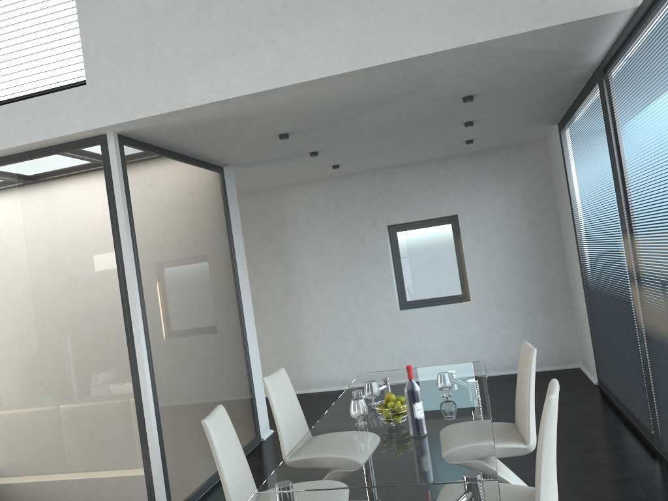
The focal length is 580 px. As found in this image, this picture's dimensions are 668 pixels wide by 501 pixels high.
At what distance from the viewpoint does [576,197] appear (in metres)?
5.63

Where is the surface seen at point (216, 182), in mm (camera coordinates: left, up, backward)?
(1115, 643, -5508)

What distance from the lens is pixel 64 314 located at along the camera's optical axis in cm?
405

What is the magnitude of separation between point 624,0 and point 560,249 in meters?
4.13

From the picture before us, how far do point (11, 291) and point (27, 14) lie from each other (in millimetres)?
1969

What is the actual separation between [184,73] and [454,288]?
4684 millimetres

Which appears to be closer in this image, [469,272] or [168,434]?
[168,434]

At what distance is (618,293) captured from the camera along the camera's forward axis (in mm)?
4475

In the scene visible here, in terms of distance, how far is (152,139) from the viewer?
4.30 meters

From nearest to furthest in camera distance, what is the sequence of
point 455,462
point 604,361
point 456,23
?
1. point 455,462
2. point 456,23
3. point 604,361

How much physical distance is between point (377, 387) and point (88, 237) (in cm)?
224

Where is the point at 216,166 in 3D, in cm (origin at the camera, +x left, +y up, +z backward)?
(113, 81, -554)

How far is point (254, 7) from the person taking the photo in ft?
11.6

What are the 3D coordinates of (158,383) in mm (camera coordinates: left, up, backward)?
(1227, -934, -4052)

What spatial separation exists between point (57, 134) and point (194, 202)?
4.39ft

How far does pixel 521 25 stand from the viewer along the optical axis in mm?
3184

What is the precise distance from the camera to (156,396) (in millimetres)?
3997

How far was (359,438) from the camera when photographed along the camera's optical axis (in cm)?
279

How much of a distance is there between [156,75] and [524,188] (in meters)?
4.68

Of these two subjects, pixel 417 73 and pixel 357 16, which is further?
pixel 417 73

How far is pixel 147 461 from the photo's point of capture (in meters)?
3.90

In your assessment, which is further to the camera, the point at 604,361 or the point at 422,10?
the point at 604,361

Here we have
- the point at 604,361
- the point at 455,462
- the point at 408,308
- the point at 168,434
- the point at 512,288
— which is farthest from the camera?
the point at 408,308
